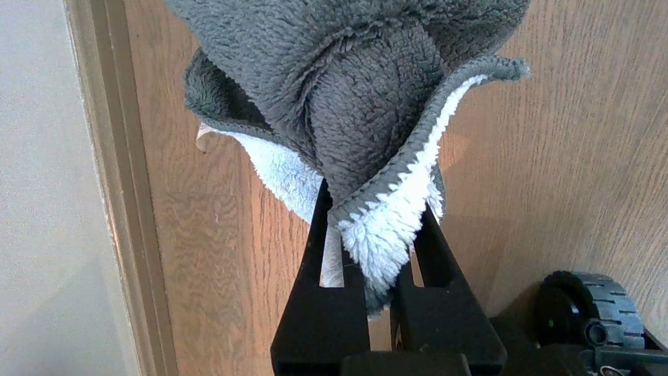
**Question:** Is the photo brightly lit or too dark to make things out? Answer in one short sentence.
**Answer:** The photo is brightly lit and things are easy to make out.

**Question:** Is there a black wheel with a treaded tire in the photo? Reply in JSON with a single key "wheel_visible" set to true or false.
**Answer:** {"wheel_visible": true}

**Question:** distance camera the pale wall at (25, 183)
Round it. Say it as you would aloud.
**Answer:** Twelve inches

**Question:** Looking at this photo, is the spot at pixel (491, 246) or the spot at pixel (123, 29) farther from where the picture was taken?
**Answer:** The spot at pixel (491, 246)

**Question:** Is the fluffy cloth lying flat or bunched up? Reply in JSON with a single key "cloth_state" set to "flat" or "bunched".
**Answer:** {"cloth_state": "bunched"}

